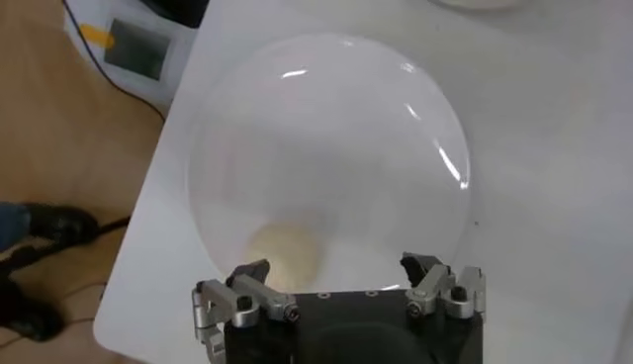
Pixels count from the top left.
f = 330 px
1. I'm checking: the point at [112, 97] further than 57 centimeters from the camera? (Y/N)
Y.
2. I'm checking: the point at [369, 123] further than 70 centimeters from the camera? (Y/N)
N.
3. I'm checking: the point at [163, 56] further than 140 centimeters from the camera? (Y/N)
N.
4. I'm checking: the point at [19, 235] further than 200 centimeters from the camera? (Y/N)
N.
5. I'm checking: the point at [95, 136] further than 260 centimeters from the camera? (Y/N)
N.
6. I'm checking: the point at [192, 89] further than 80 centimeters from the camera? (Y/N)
N.
